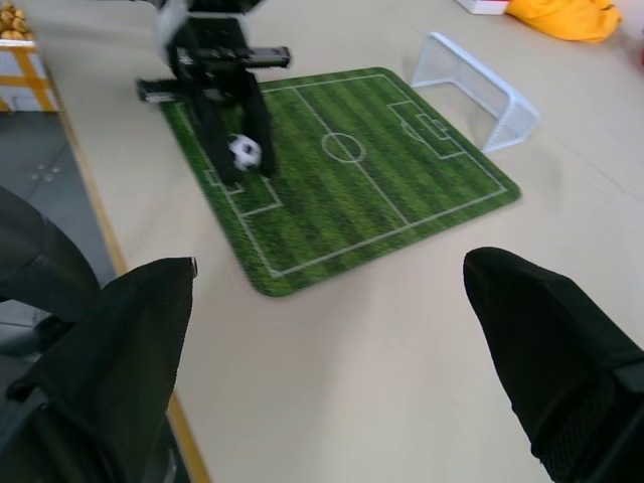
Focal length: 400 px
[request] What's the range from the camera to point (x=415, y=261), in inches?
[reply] approx. 10.4 in
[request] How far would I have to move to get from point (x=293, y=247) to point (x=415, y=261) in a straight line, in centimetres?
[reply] approx. 8.1 cm
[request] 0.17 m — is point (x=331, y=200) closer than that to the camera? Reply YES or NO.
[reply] NO
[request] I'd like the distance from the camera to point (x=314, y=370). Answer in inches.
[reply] approx. 8.1 in
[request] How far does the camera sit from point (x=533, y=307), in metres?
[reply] approx. 0.074 m
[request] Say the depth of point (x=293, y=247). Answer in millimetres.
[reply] approx. 254 mm
